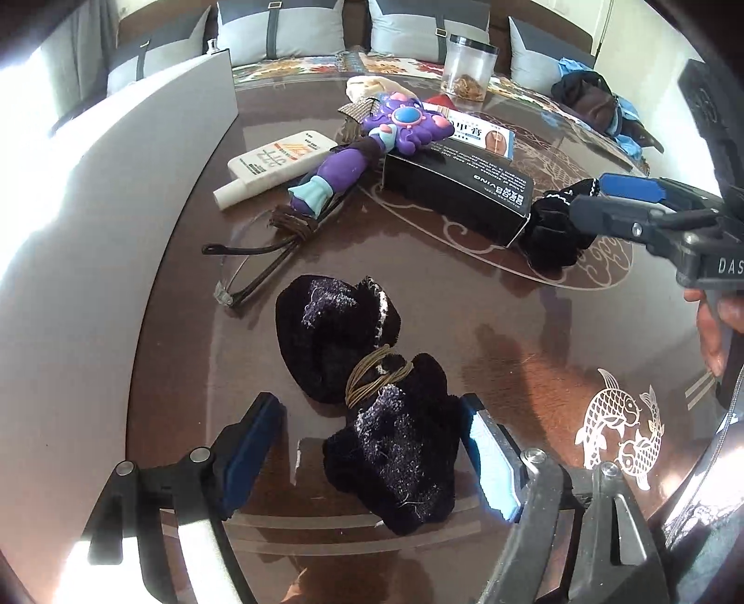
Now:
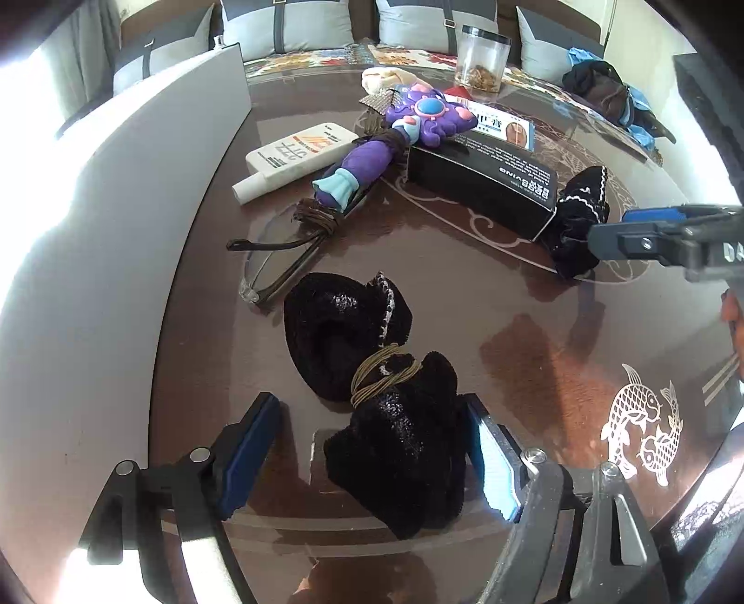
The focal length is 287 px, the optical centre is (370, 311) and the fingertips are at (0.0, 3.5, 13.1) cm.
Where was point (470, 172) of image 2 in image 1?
[445, 179]
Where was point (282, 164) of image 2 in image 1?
[262, 171]
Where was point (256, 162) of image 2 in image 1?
[237, 169]
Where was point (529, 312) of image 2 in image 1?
[502, 318]
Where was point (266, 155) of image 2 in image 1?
[247, 162]
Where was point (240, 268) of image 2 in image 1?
[217, 272]
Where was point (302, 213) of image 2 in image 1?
[278, 219]
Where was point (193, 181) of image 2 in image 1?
[177, 186]
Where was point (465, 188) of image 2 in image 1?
[439, 195]
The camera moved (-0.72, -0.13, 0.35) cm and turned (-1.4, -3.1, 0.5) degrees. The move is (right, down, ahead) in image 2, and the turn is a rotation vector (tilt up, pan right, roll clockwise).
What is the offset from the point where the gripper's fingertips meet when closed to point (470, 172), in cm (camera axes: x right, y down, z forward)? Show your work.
In image 1: (445, 179)
Lens distortion: too large to triangulate
Depth by eye ≈ 16.1 cm
Right of the camera ≈ 6.5 cm
Down from the camera ≈ -9.0 cm
From the fingertips = (right, down, depth) - fingertips = (6.5, -9.0, 16.1) - (0.0, 3.5, 13.1) = (6.5, -12.5, 3.0) cm
Between the fingers? no
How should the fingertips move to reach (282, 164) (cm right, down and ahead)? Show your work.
In image 1: (262, 171)
Lens distortion: too large to triangulate
Depth by eye ≈ 18.1 cm
Right of the camera ≈ -6.3 cm
Down from the camera ≈ -10.6 cm
From the fingertips = (right, down, depth) - fingertips = (-6.3, -10.6, 18.1) - (0.0, 3.5, 13.1) = (-6.3, -14.1, 5.0) cm
Between the fingers? no
